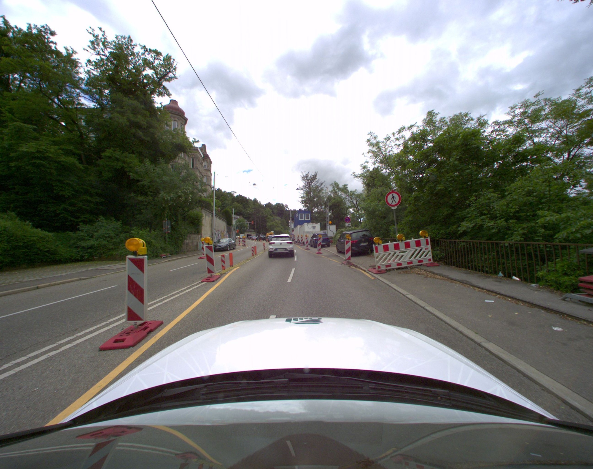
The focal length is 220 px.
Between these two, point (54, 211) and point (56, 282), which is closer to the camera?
point (56, 282)

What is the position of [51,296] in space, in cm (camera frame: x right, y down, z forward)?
(-740, 185, 659)

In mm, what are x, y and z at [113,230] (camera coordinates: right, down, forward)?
(-14186, -182, 16855)

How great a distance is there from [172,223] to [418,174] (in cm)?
1991

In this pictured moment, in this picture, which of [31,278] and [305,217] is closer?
[31,278]

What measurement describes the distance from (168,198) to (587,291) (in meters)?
21.4

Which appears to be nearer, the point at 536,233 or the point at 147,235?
the point at 536,233

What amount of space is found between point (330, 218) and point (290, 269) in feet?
95.5

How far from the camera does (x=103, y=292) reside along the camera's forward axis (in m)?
6.74

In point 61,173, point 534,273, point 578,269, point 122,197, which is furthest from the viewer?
point 122,197

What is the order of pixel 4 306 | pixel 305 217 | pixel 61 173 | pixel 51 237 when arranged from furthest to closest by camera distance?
pixel 305 217, pixel 61 173, pixel 51 237, pixel 4 306

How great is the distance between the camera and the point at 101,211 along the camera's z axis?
21596mm

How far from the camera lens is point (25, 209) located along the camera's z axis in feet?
55.6

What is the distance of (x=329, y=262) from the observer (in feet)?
39.8

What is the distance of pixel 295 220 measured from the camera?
4572 centimetres

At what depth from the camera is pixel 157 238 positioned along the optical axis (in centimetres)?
1806

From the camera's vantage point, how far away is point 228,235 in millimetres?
41101

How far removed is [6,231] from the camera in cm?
1191

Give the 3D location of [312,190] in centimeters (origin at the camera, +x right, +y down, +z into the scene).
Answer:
(230, -824, 4351)

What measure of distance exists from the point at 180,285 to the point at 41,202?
64.8ft

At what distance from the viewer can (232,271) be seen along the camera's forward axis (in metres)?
9.55

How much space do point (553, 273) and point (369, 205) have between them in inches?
467

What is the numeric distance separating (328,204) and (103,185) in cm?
2640
